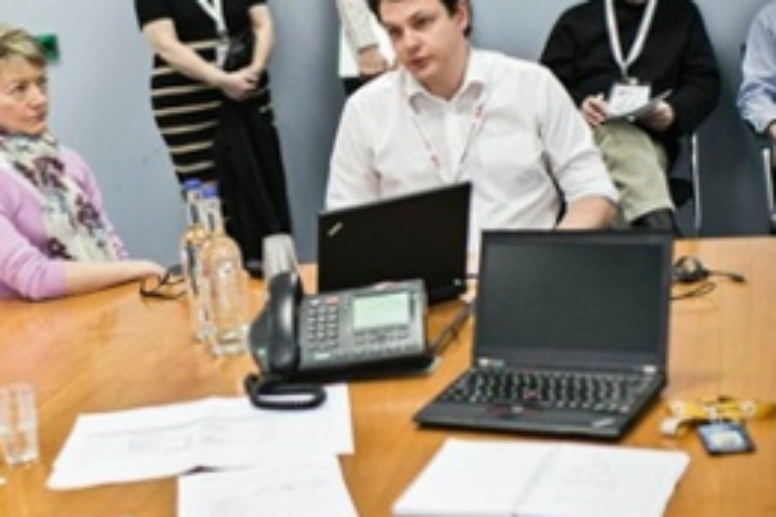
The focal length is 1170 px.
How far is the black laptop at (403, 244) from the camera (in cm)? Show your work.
Edges: (317, 244), (468, 244)
True span across the line of sight ≈ 26.6 cm
Apparent span = 468 - 317 = 151 px
Depth = focal length * true span / apparent span = 1170 * 26.6 / 151 = 206.1 cm
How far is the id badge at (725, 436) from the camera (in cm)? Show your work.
Edges: (700, 439), (750, 436)
True span across the line of sight ≈ 6.4 cm
Apparent span = sqrt((750 - 700)^2 + (439 - 436)^2) = 50 px
Depth = focal length * true span / apparent span = 1170 * 6.4 / 50 = 149.8 cm
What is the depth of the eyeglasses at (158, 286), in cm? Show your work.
Edges: (141, 296), (184, 278)
True span across the line of sight ≈ 10.3 cm
Apparent span = sqrt((184 - 141)^2 + (296 - 278)^2) = 47 px
Depth = focal length * true span / apparent span = 1170 * 10.3 / 47 = 256.4 cm
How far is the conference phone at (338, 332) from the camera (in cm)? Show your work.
Edges: (250, 347), (432, 347)
True span across the line of sight ≈ 29.3 cm
Apparent span = 432 - 250 = 182 px
Depth = focal length * true span / apparent span = 1170 * 29.3 / 182 = 188.4 cm
